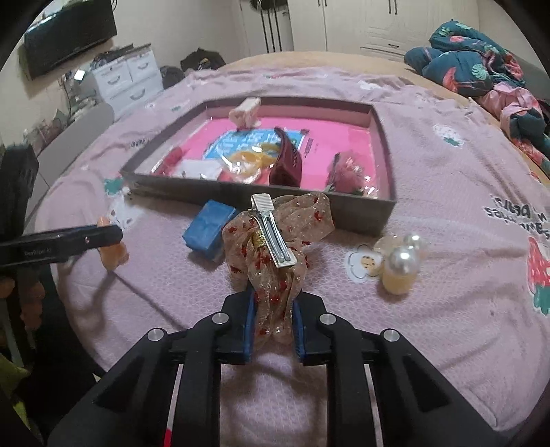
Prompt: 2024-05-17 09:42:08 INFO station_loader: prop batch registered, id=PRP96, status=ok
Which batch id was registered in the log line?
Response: The registered batch id was PRP96.

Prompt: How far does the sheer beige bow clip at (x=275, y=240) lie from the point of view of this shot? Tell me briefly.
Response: The camera is 10.2 cm from the sheer beige bow clip at (x=275, y=240).

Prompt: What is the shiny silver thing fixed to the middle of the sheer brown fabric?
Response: It is a metal hair clip.

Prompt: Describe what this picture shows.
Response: A black gripper is over a bow with a metal clip on a bed with a patterned sheet, near a tray of small items and a few other loose objects.

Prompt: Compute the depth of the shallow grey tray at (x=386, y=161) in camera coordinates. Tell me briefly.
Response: That's 17.8 cm.

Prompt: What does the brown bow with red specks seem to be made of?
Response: Thin, sheer fabric

